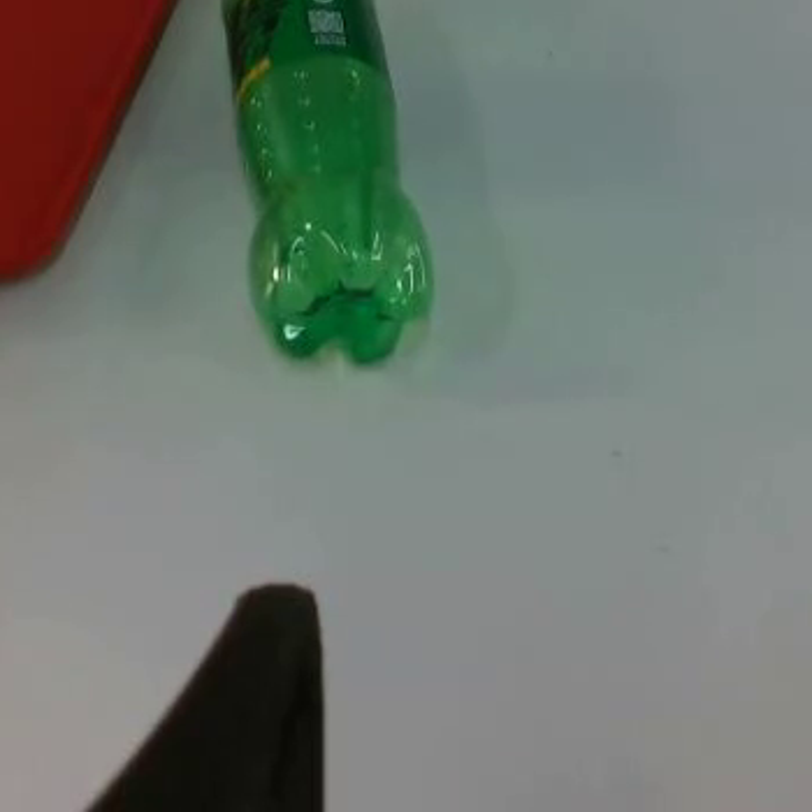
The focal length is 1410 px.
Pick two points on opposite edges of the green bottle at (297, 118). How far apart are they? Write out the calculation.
True span ≈ 5.6 cm
Endpoints: (239, 124), (394, 108)
Apparent span = √((394 − 239)² + (124 − 108)²) = 156 px
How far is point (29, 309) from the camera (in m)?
0.504
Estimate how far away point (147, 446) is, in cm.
46.6
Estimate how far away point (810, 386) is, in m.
0.478
